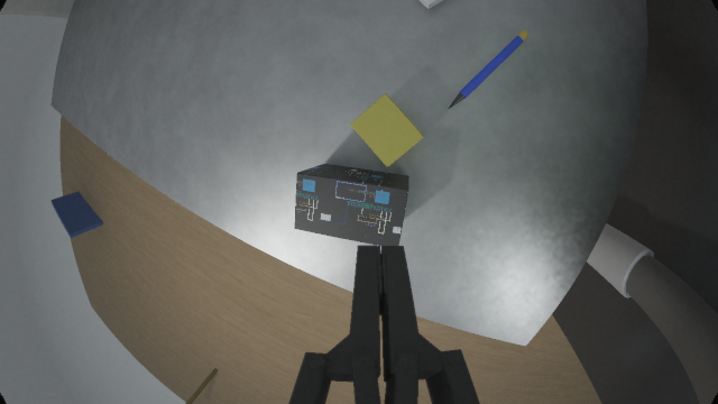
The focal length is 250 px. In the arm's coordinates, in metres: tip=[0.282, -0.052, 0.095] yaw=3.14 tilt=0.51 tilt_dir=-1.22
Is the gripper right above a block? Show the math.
Block: at (386, 130)
Spot straight below the gripper: (394, 202)
Gap right in the picture ≈ -0.010 m
Gap up in the picture ≈ 0.060 m
Picture right, in the arm's axes = (cos(yaw), sin(yaw)) = (cos(3.14), sin(3.14)) = (-1.000, 0.002)
Picture up, in the arm's axes = (-sin(yaw), cos(yaw)) = (-0.002, -1.000)
Move = gap right * picture right + gap up * picture up = -0.010 * (-1.000, 0.002) + 0.060 * (-0.002, -1.000) = (0.010, -0.060) m
Goal = tip + move = (0.282, -0.052) + (0.010, -0.060) = (0.292, -0.112) m
Length of the move = sqrt(0.010^2 + (-0.060)^2) = 0.061 m
Lined up (within 0.02 m)? 0.061 >= 0.02, so no
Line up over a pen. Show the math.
Pen: at (490, 67)
Spot straight below the gripper: (394, 202)
Gap right in the picture ≈ 0.098 m
Gap up in the picture ≈ 0.140 m
Picture right, in the arm's axes = (cos(yaw), sin(yaw)) = (cos(3.14), sin(3.14)) = (-1.000, 0.002)
Picture up, in the arm's axes = (-sin(yaw), cos(yaw)) = (-0.002, -1.000)
Move = gap right * picture right + gap up * picture up = 0.098 * (-1.000, 0.002) + 0.140 * (-0.002, -1.000) = (-0.098, -0.140) m
Goal = tip + move = (0.282, -0.052) + (-0.098, -0.140) = (0.184, -0.192) m
Length of the move = sqrt((-0.098)^2 + (-0.140)^2) = 0.171 m
Lined up before moving (within 0.02 m)? 0.171 >= 0.02, so no
